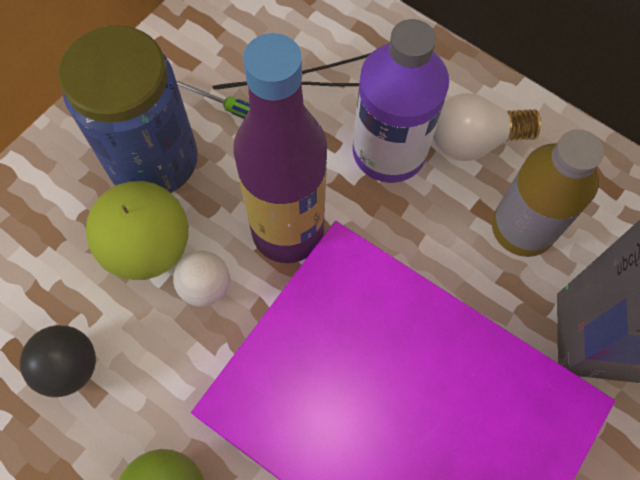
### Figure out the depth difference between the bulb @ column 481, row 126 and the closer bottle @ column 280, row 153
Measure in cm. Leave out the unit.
13.9

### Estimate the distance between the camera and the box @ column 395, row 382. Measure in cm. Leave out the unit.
49.8

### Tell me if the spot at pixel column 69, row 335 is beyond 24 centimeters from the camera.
Yes.

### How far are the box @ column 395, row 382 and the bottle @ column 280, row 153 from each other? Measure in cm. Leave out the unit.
19.5

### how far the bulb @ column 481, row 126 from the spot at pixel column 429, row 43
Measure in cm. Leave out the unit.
11.5

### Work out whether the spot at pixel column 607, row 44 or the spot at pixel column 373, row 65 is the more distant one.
spot at pixel column 607, row 44

